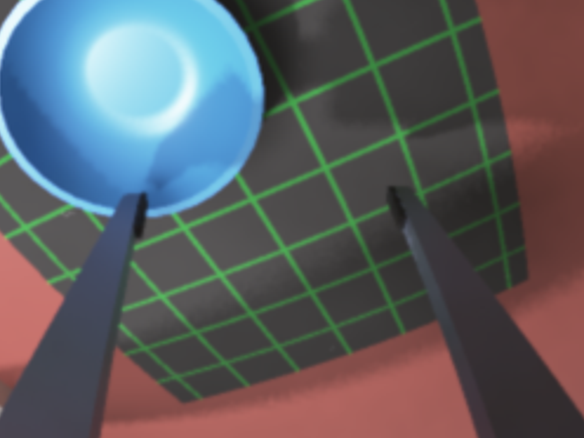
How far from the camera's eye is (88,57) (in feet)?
0.50

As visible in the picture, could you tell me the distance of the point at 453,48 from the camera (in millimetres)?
169

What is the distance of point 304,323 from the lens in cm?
25.6

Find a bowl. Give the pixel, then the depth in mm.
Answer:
(125,88), 160 mm

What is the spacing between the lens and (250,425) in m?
0.32

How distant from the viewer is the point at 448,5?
0.520 ft

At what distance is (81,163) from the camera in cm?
16.3

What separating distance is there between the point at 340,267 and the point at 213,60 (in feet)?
0.38

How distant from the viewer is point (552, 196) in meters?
0.22

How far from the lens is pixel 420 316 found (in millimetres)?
264

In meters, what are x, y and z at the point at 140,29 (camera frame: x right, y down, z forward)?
(-0.049, -0.060, 0.148)

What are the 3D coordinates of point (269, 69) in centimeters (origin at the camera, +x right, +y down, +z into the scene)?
(-0.7, -5.1, 16.7)
